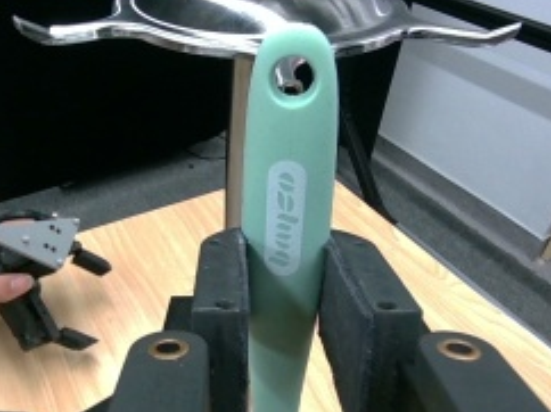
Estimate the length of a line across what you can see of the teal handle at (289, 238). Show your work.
Actual span ≈ 1.6 cm
Edge pixels: (245, 236), (325, 241)
Span in the image = √((325 - 245)² + (241 - 236)²) = 80 px
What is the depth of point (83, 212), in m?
1.676
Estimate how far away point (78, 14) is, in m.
1.378
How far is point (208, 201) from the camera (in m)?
0.725
